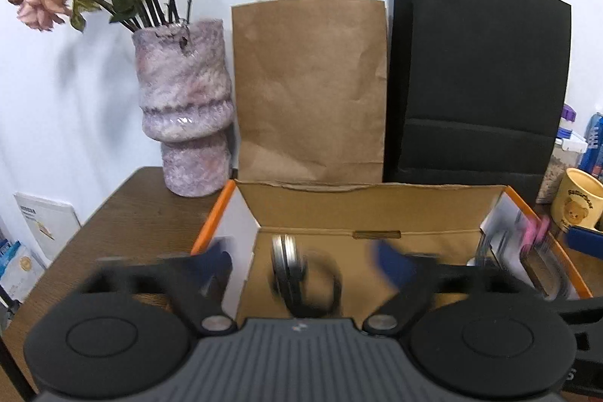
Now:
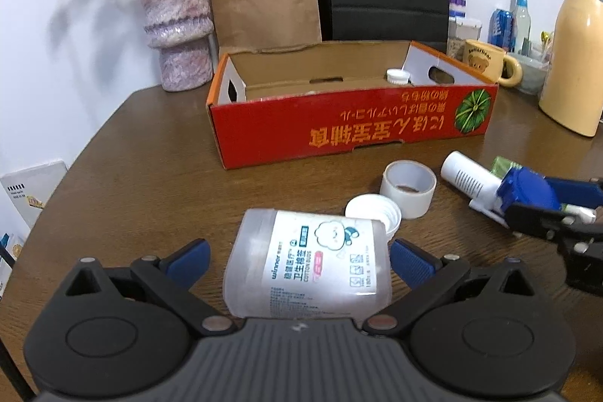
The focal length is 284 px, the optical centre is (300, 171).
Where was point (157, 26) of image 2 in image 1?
[150, 111]
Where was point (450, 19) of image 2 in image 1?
[556, 142]
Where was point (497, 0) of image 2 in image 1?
[597, 101]
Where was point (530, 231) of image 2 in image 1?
out of view
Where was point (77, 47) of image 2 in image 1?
[84, 95]
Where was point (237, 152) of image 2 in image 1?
out of view
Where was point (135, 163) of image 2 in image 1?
hidden
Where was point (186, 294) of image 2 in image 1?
on the gripper
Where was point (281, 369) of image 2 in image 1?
on the gripper
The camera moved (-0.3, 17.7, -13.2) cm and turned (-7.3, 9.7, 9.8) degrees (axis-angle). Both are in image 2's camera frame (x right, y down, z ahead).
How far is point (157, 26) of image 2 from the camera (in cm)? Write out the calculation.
Match in image 1: (150, 111)
Lens distortion: too large to triangulate
Depth by eye ≈ 40.1 cm
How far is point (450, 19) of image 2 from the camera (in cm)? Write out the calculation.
Match in image 1: (556, 142)
Lens distortion: too large to triangulate
Depth by eye ≈ 47.4 cm
